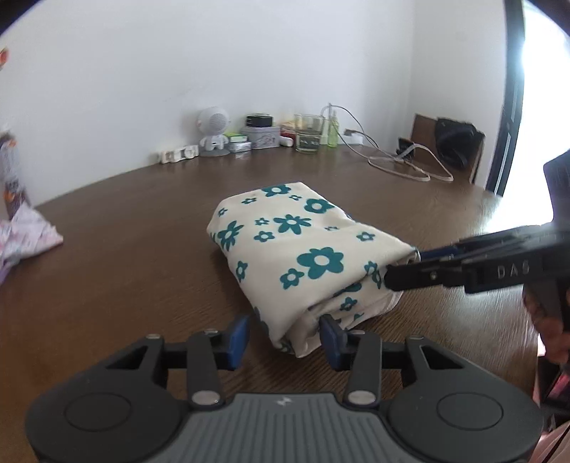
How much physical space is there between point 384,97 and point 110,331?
1.499m

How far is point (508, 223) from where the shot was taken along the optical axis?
0.453 m

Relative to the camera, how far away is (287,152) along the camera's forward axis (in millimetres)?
707

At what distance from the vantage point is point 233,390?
154 mm

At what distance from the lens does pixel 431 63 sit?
3.586 feet

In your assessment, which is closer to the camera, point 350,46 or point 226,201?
point 226,201

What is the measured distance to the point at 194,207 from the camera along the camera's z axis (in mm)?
377

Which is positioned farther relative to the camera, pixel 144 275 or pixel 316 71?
pixel 316 71

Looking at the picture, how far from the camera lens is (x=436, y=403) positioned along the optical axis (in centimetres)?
5.2

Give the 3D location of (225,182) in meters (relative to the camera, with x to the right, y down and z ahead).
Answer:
(-0.110, -0.140, 0.470)

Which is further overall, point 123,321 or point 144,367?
point 123,321

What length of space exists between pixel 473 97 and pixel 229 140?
1.442 metres

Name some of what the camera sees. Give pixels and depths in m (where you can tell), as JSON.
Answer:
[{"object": "wooden bench", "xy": [125, 256], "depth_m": 0.264}, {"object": "folded cloth", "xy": [303, 249], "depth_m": 0.185}, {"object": "cable", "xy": [424, 178]}]

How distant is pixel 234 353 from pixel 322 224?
152 millimetres

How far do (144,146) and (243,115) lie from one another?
318mm

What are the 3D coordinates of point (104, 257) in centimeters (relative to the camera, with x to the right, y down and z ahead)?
(-21.3, 0.0, 26.1)

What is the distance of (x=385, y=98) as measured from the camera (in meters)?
1.164

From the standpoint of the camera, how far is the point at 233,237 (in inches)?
8.65
